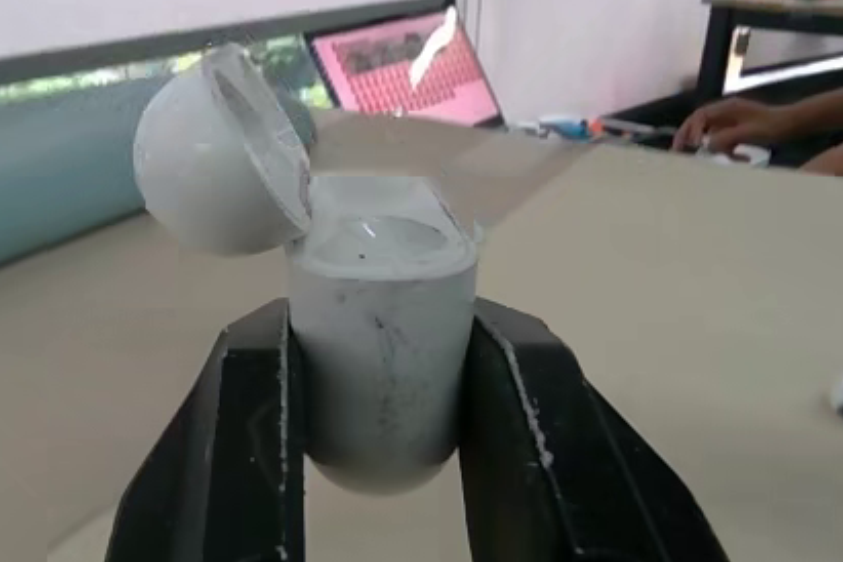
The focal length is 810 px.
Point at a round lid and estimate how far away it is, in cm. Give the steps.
Position in the image: (220, 163)
Opposite edges: (167, 84), (271, 246)
Size in the image = √((271 − 167)² + (246 − 84)²) = 193 px
Physical size ≈ 1.9 cm
Depth = focal length × physical size / size in the image = 810 × 1.9 / 193 = 8.0 cm
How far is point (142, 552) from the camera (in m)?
0.06
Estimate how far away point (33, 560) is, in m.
0.22
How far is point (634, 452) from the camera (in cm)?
6.7
